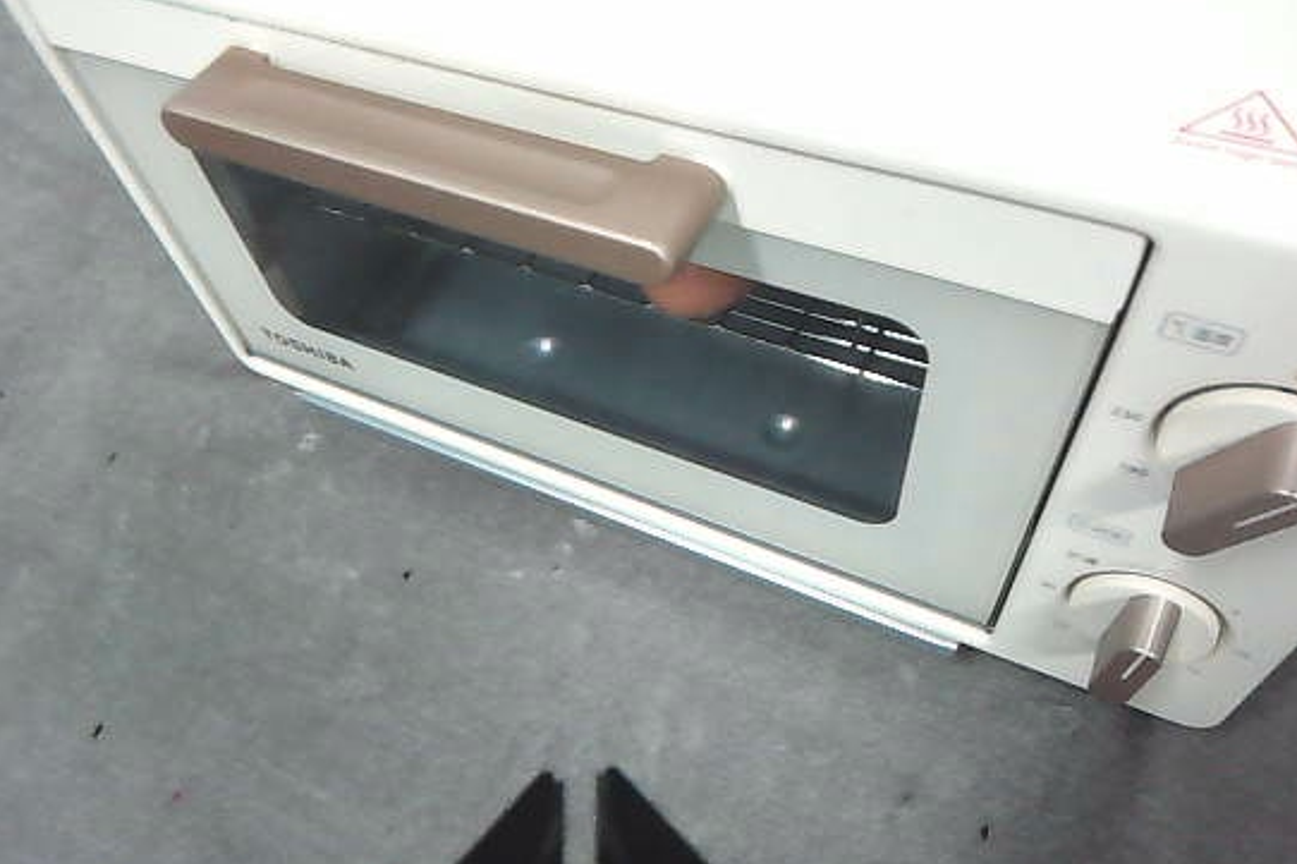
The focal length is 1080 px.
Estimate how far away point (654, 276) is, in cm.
21.8
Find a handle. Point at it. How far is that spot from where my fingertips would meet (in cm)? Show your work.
Where the fingertips would meet: pixel (582, 803), depth ~ 12.3 cm
Handle: pixel (448, 171), depth ~ 23.2 cm
Ahead = object depth - fingertip depth = 23.2 - 12.3 = 10.9 cm
Right of the fingertips ~ -2.8 cm
Down from the fingertips ~ -11.0 cm
Straight-line distance = sqrt(ahead**2 + right**2 + down**2) = sqrt(10.9**2 + (-2.8)**2 + (-11.0)**2) = 15.7 cm
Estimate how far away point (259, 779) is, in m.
0.371
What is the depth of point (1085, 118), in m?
0.195
